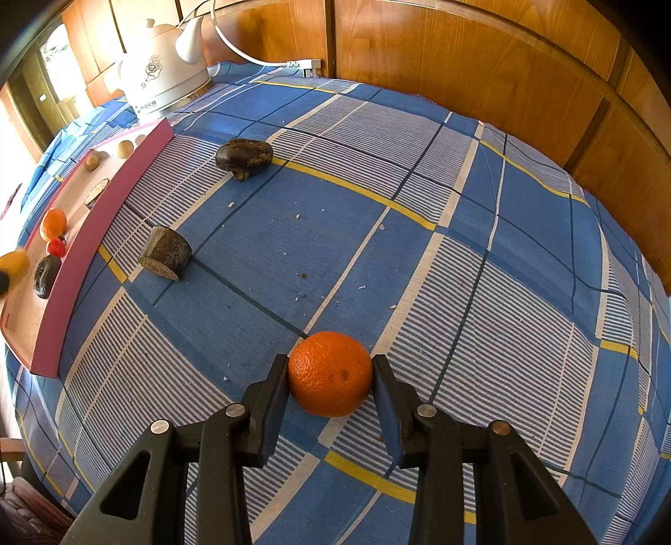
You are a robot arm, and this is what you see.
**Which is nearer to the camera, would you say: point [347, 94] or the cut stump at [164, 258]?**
cut stump at [164, 258]

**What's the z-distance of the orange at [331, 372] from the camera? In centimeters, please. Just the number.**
10.0

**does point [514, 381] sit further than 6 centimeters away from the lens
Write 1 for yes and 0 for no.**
1

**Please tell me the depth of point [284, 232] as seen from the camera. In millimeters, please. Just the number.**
168

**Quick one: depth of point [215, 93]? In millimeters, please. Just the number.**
295

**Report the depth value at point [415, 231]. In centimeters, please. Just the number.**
16.6

